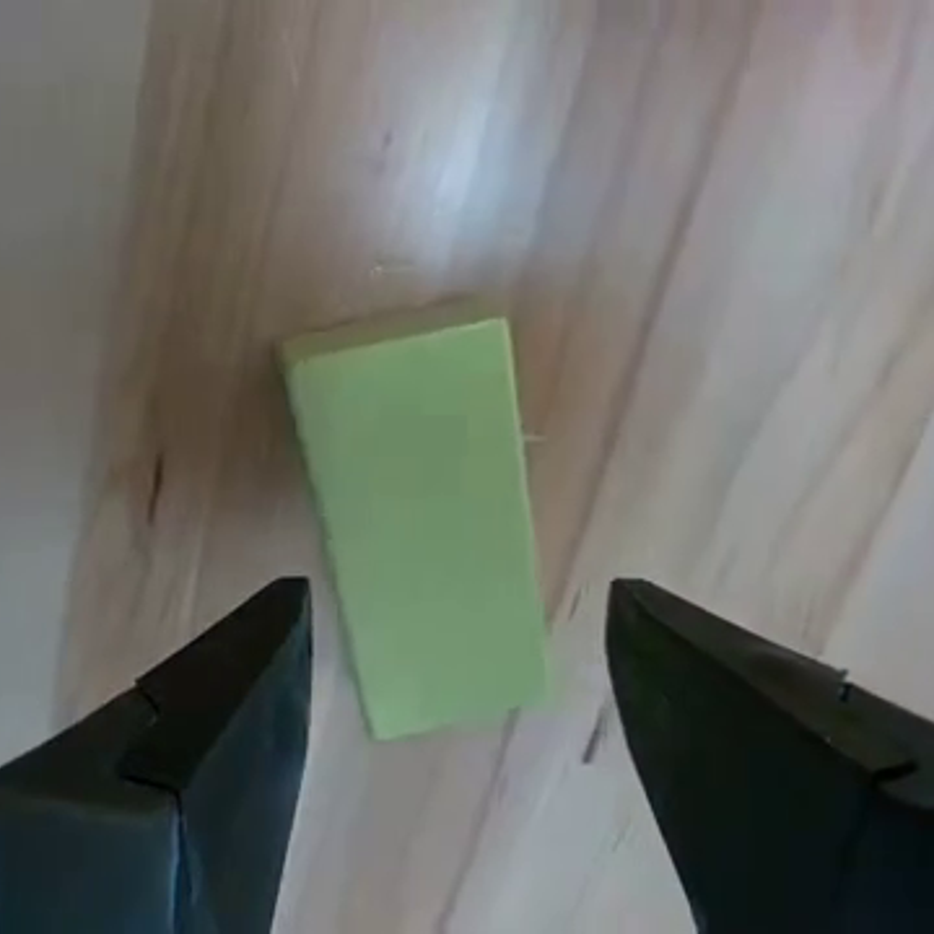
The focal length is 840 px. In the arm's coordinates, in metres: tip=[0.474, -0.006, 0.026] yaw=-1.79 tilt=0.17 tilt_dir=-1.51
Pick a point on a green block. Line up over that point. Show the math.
Green block: pixel (419, 522)
Spot straight below the gripper: (449, 584)
Gap right in the picture ~ -0.004 m
Gap up in the picture ~ 0.010 m
Picture right, in the arm's axes = (cos(yaw), sin(yaw)) = (cos(-1.79), sin(-1.79)) = (-0.217, -0.976)
Picture up, in the arm's axes = (-sin(yaw), cos(yaw)) = (0.976, -0.217)
Move = gap right * picture right + gap up * picture up = -0.004 * (-0.217, -0.976) + 0.010 * (0.976, -0.217) = (0.011, 0.002) m
New position = tip + move = (0.474, -0.006) + (0.011, 0.002) = (0.485, -0.004) m
Distance to move = sqrt(0.011**2 + 0.002**2) = 0.011 m
Lined up before moving (within 0.02 m)? 0.011 < 0.02, so yes
